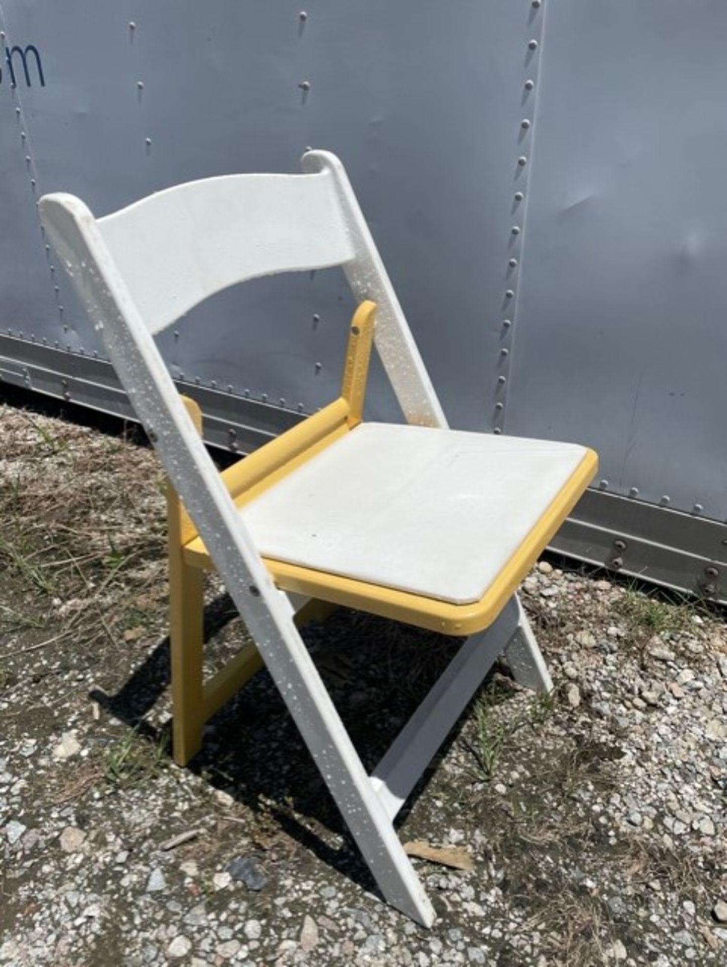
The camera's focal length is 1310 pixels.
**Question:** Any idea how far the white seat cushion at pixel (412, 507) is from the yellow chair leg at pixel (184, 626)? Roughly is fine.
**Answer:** About 0.3 meters

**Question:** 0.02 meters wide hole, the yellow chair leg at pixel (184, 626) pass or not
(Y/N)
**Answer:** N

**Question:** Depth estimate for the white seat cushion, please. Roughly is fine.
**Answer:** About 1.3 meters

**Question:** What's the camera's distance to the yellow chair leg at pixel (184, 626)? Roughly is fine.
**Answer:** About 1.4 meters

